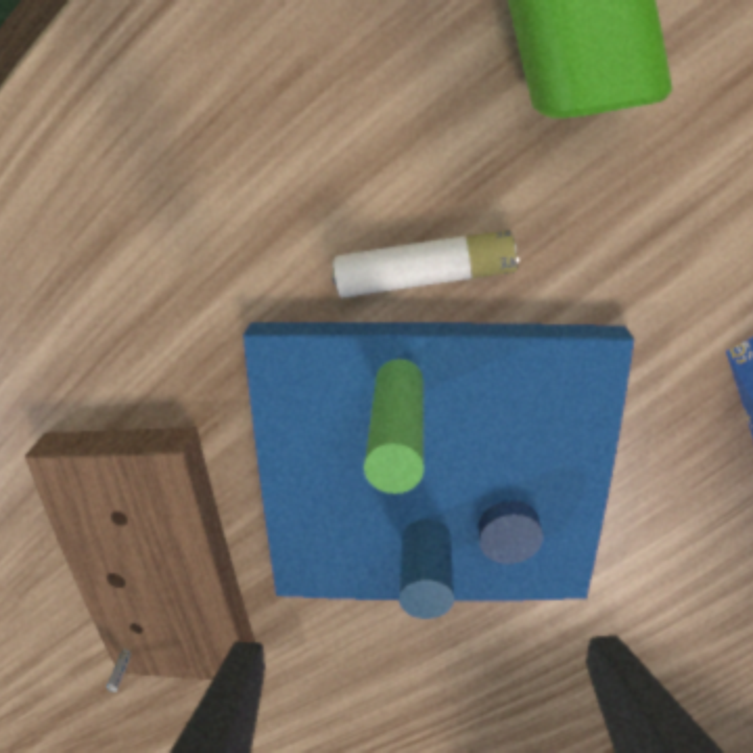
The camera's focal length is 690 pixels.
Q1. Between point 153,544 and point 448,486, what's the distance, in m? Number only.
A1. 0.09

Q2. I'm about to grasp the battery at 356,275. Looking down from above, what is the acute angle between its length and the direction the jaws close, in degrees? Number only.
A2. 10

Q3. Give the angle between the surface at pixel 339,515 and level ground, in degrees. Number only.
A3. 0

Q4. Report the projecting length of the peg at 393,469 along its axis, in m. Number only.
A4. 0.04

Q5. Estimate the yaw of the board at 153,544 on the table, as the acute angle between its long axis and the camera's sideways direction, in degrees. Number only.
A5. 85

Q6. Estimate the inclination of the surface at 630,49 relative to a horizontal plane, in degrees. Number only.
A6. 4

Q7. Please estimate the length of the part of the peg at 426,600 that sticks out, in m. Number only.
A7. 0.03

